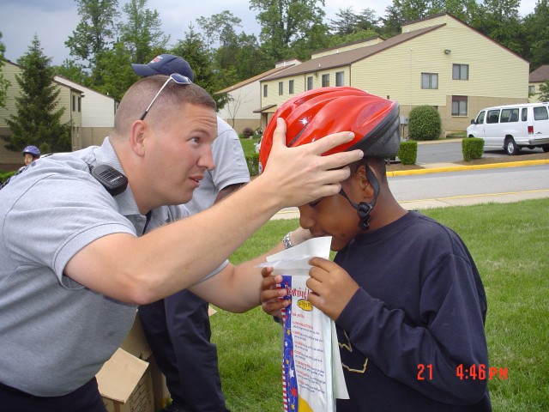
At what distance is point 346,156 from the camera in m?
1.84

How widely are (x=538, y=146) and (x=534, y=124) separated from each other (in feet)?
3.63

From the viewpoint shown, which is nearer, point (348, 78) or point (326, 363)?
point (326, 363)

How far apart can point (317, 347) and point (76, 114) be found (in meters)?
53.9

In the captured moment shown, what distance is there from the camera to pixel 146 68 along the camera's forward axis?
10.2 feet

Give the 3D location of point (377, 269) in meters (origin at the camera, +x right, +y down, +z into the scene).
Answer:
(0.38, 0.23, 2.02)

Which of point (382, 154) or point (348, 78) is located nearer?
point (382, 154)

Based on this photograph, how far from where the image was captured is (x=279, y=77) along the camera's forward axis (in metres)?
56.5

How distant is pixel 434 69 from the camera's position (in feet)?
151

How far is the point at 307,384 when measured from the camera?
201 centimetres

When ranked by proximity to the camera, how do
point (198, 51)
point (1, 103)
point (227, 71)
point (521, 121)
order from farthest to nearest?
point (227, 71) → point (1, 103) → point (198, 51) → point (521, 121)

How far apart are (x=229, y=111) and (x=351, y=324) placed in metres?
60.7

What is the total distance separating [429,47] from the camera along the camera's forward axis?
45.9m

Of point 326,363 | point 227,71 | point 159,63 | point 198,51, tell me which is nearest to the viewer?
point 326,363

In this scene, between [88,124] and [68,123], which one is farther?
[88,124]

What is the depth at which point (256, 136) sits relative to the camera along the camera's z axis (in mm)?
56156

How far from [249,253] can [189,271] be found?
607cm

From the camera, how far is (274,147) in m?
1.90

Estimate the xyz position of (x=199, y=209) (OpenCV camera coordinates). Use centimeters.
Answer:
(-53, 3, 395)

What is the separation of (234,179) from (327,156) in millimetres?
2125

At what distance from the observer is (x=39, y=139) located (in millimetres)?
43094

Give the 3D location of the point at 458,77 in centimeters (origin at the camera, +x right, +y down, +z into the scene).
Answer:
(1547, -1078, 4678)

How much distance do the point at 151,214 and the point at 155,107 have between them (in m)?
0.65
